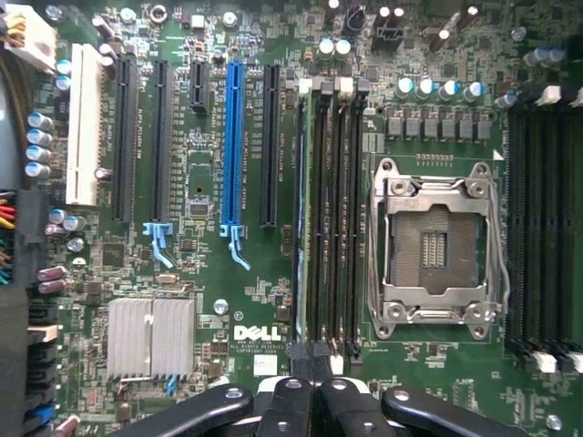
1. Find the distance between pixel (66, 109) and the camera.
About 20.0 centimeters
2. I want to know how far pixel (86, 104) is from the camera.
About 19.5 centimeters
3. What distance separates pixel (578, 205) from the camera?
About 21.3 centimeters
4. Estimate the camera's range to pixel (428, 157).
About 21.1 centimeters
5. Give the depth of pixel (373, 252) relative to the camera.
About 20.5 centimeters
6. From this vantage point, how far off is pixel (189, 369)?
About 20.0 centimeters
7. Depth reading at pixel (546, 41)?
About 21.5 centimeters
